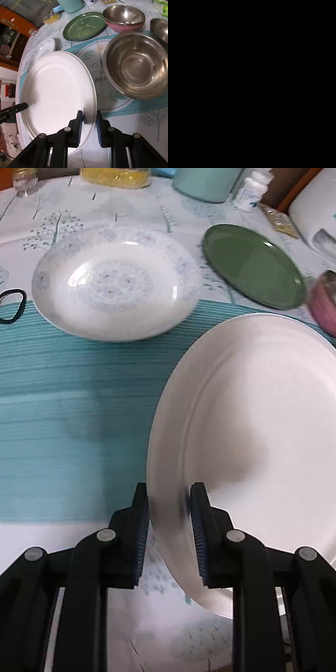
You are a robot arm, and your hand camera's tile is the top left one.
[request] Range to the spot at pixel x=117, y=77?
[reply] 16.5 centimetres.
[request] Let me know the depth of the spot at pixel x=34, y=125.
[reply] 17.6 centimetres.
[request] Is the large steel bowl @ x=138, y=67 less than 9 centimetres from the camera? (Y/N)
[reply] N.
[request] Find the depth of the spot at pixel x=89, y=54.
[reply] 23.5 centimetres.
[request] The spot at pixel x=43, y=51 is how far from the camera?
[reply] 34.8 centimetres.
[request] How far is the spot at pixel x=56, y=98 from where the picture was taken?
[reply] 16.7 centimetres.
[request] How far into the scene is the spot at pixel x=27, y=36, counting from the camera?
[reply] 56.0 centimetres.
